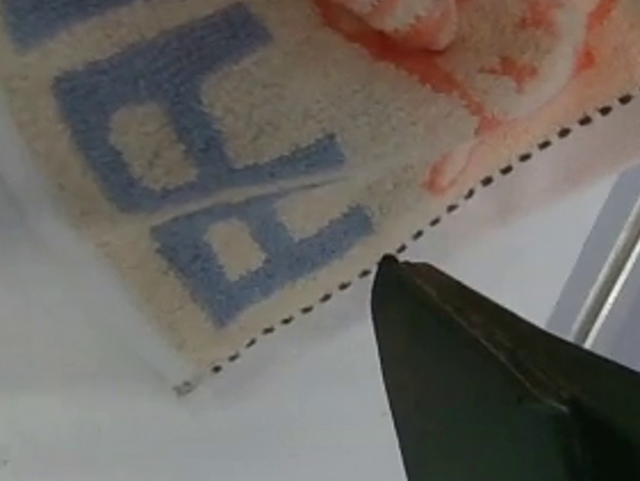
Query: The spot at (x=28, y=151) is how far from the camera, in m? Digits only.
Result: 0.152
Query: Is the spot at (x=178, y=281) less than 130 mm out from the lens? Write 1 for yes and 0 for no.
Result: 0
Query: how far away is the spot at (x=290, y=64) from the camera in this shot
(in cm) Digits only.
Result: 16.1
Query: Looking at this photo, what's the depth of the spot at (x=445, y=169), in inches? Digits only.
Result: 7.6
